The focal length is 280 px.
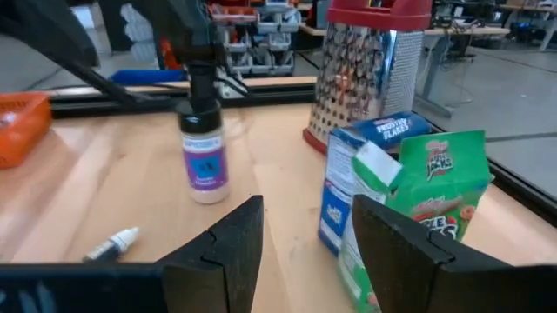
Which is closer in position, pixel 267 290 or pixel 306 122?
pixel 267 290

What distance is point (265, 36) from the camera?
2050 millimetres

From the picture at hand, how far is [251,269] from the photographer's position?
0.083 m

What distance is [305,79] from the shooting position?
0.700 meters

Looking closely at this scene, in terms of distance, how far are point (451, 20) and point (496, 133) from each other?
1050mm

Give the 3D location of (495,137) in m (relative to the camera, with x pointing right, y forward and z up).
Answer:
(1.816, 2.351, 0.170)

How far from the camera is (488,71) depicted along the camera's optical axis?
399.2 cm

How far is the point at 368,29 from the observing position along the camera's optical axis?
12.66 inches

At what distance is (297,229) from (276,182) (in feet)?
0.271

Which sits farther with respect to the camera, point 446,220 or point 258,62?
point 258,62

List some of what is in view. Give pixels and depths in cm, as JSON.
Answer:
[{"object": "small dark-capped bottle", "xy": [204, 161], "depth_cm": 28.9}]

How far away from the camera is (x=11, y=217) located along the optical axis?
0.294 meters

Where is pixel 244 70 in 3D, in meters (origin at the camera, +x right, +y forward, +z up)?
(-0.261, 2.074, 0.643)

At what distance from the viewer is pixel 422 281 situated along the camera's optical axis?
62mm

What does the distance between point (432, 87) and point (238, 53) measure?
230.1 cm

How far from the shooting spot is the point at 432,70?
2.798 meters

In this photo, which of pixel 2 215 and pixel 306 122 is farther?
pixel 306 122

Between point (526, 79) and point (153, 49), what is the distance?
15.074 ft
